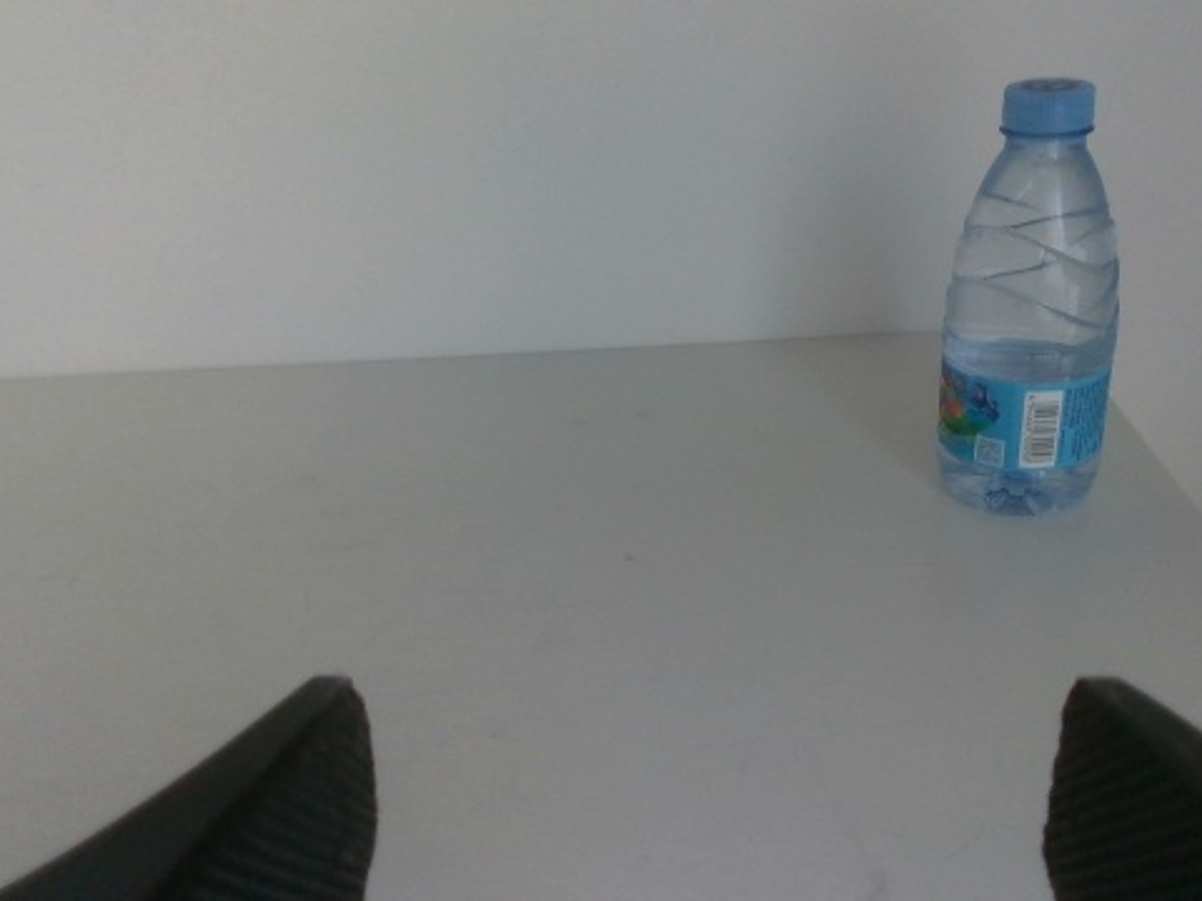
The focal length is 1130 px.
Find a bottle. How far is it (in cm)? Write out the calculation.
Location: (1032, 301)
Endpoints: (1013, 514), (1053, 78)
Size in the image = sqrt((1053 - 1013)^2 + (514 - 78)^2) = 438 px
Real size: about 16.7 cm
Depth = focal length * real size / size in the image = 1130 * 16.7 / 438 = 43.1 cm
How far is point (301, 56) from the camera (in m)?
0.571
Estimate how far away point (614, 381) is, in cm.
61.4
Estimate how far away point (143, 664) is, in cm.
41.2
